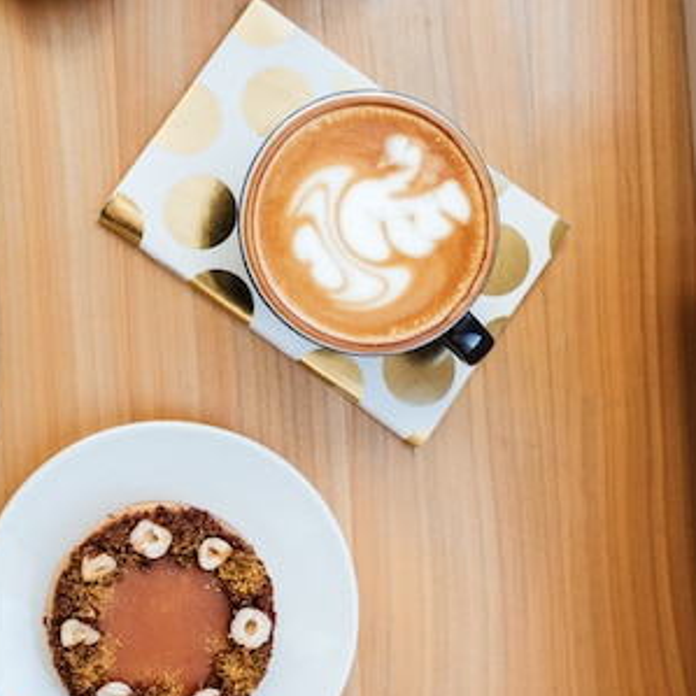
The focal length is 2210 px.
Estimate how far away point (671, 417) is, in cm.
74.8
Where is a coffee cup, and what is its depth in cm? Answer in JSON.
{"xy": [371, 226], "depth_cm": 70.2}
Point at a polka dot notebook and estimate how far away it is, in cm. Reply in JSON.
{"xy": [212, 187], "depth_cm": 73.6}
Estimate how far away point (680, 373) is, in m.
0.751
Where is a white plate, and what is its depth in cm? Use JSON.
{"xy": [257, 520], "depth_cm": 72.0}
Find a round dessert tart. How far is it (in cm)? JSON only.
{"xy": [161, 622], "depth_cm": 71.1}
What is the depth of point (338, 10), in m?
0.749
